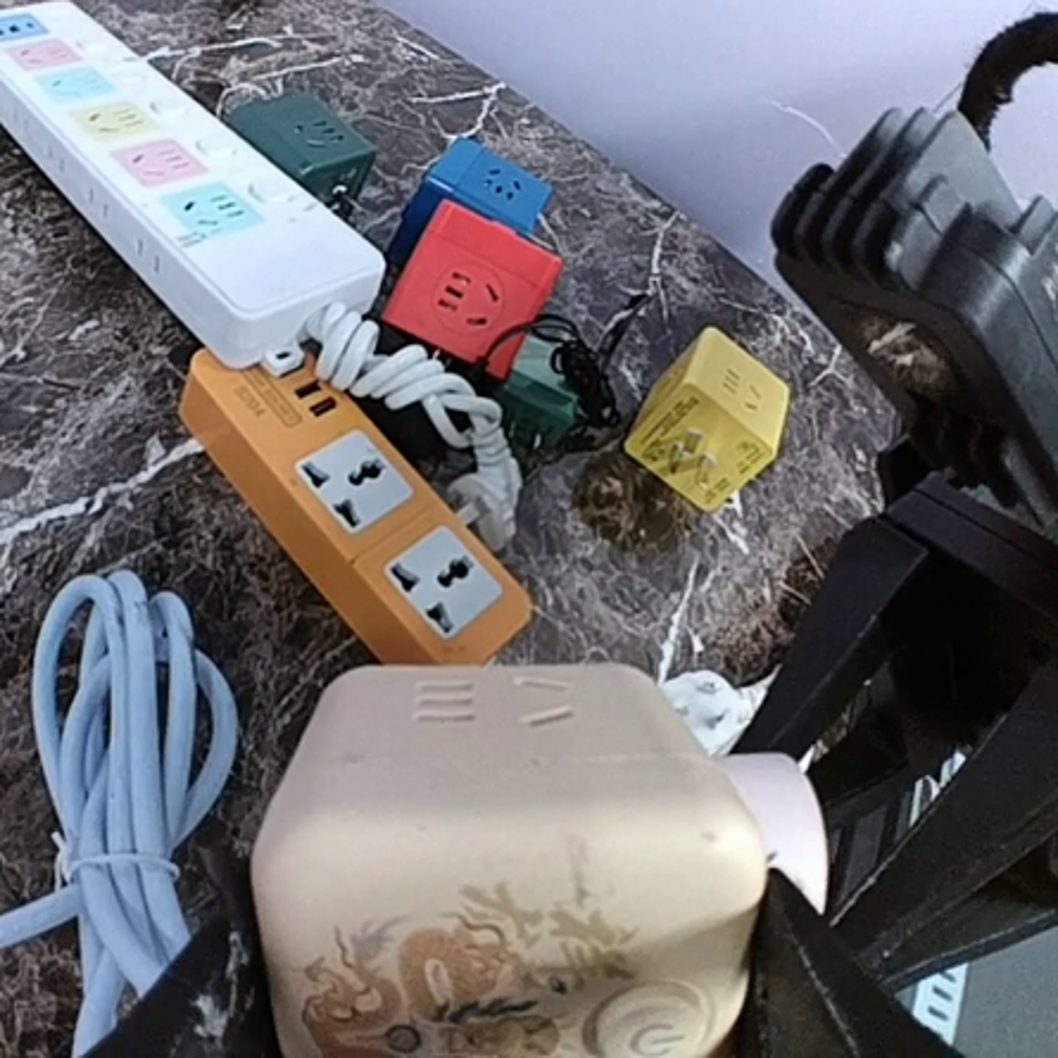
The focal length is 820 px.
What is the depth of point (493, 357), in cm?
34.3
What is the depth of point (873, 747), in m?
0.16
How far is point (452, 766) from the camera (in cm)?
9.0
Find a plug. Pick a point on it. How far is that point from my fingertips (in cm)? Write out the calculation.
Where the fingertips would meet: at (519, 922), depth ≈ 9.2 cm
Plug: at (417, 588), depth ≈ 28.3 cm
Forward = object depth − fingertip depth = 28.3 − 9.2 = 19.1 cm
Right of the fingertips ≈ -3.1 cm
Down from the fingertips ≈ -2.0 cm
Total distance = √(forward² + right² + down²) = √(19.1² + (-3.1)² + (-2.0)²) = 19.5 cm
